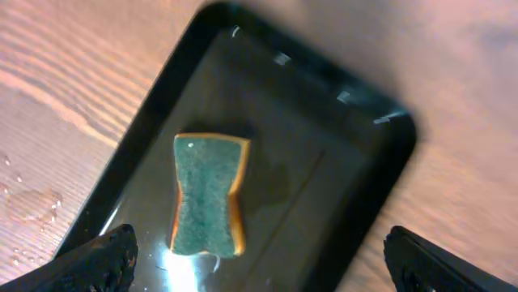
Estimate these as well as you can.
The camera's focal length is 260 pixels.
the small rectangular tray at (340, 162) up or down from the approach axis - Down.
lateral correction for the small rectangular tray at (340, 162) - Right 6.9cm.
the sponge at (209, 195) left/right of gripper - Left.
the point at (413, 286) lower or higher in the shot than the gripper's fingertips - Lower.
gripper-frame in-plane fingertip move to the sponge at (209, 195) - Left 3.7cm; down 4.5cm.
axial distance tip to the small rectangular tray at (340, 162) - 12.6cm.
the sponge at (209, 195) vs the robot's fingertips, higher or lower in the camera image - Higher.
